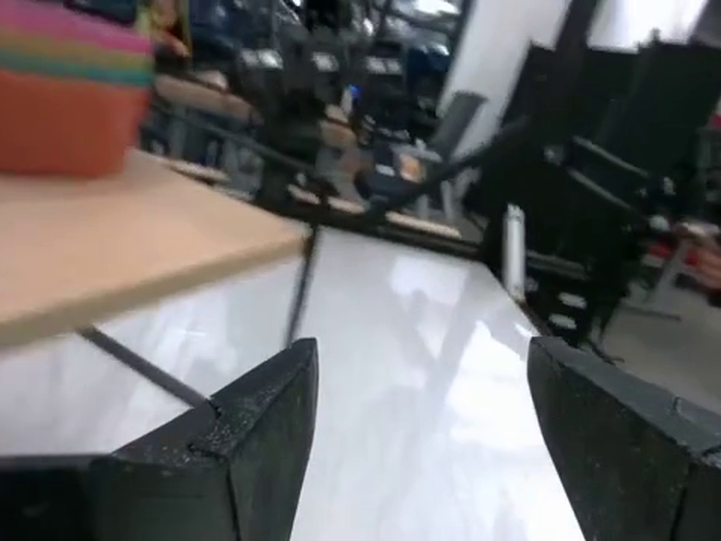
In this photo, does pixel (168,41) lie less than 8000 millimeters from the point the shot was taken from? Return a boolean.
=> True
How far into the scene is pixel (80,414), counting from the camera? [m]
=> 0.302 meters.
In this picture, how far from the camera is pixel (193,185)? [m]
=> 0.274 meters.
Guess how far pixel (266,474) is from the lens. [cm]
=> 7.2 centimeters.
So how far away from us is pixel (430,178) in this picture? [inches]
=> 30.5 inches.
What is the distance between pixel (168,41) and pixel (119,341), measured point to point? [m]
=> 3.612 meters.
